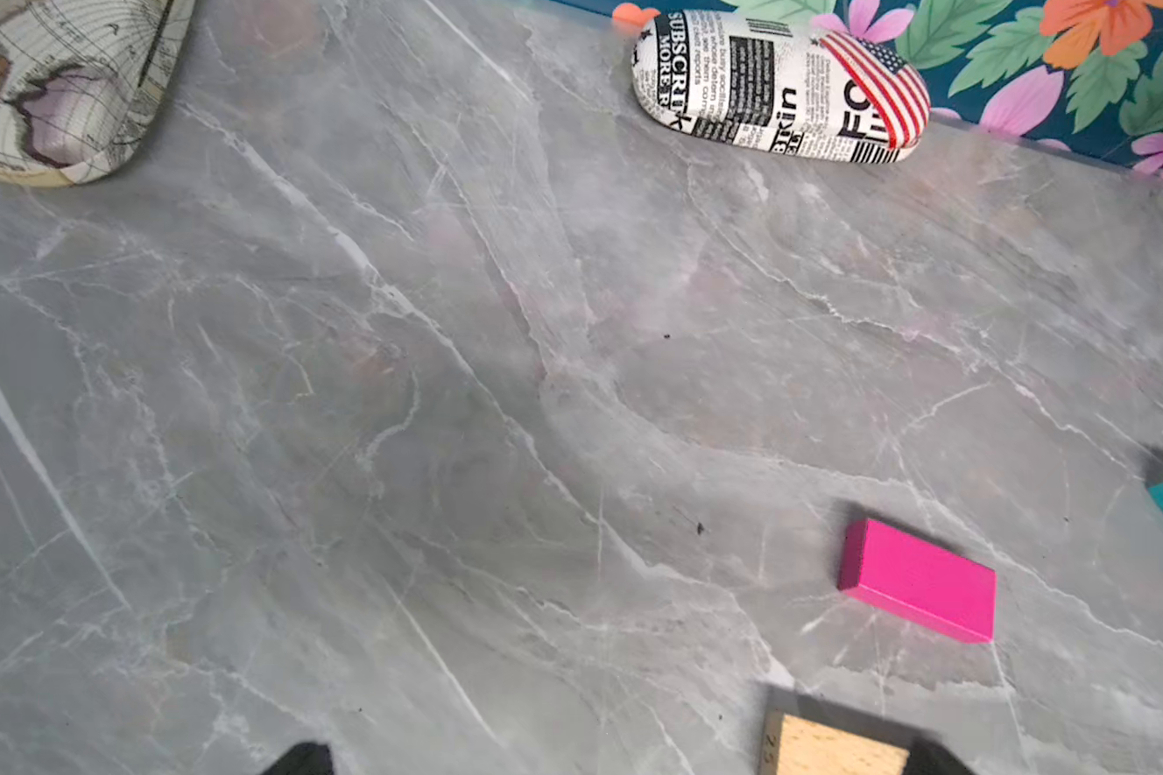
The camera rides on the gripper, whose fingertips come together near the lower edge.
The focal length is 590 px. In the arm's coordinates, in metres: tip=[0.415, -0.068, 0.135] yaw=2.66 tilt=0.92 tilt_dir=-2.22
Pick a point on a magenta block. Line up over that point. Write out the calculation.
Magenta block: pixel (918, 578)
Going straight down, the gripper lands at: (559, 747)
Offset right in the picture ≈ 0.139 m
Offset up in the picture ≈ 0.057 m
Picture right, in the arm's axes = (cos(yaw), sin(yaw)) = (cos(2.66), sin(2.66)) = (-0.886, 0.463)
Picture up, in the arm's axes = (-sin(yaw), cos(yaw)) = (-0.463, -0.886)
Move = offset right * picture right + offset up * picture up = 0.139 * (-0.886, 0.463) + 0.057 * (-0.463, -0.886) = (-0.150, 0.014) m
Goal = tip + move = (0.415, -0.068) + (-0.150, 0.014) = (0.265, -0.054) m
Distance to move = sqrt((-0.150)^2 + 0.014^2) = 0.151 m
Lined up already (within 0.02 m)? 0.151 >= 0.02, so no
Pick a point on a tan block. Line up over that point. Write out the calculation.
Tan block: pixel (839, 768)
Going straight down, the gripper lands at: (559, 747)
Offset right in the picture ≈ 0.096 m
Offset up in the picture ≈ -0.006 m
Picture right, in the arm's axes = (cos(yaw), sin(yaw)) = (cos(2.66), sin(2.66)) = (-0.886, 0.463)
Picture up, in the arm's axes = (-sin(yaw), cos(yaw)) = (-0.463, -0.886)
Move = offset right * picture right + offset up * picture up = 0.096 * (-0.886, 0.463) + (-0.006) * (-0.463, -0.886) = (-0.082, 0.050) m
Goal = tip + move = (0.415, -0.068) + (-0.082, 0.050) = (0.333, -0.018) m
Distance to move = sqrt((-0.082)^2 + 0.050^2) = 0.096 m
Lined up already (within 0.02 m)? 0.096 >= 0.02, so no
